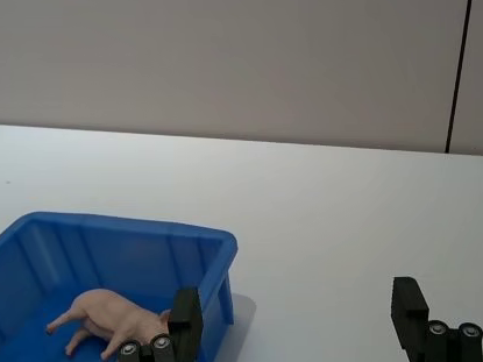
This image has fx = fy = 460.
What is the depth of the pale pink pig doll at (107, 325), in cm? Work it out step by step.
Real span ≈ 4.8 cm
Edge pixels: (102, 359), (113, 293)
Apparent span = √((113 − 102)² + (359 − 293)²) = 67 px
Distance from the camera = focal length × real span ÷ apparent span = 460 × 4.8 ÷ 67 = 33.0 cm
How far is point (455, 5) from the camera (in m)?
0.454
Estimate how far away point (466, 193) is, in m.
0.468
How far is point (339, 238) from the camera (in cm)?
42.5
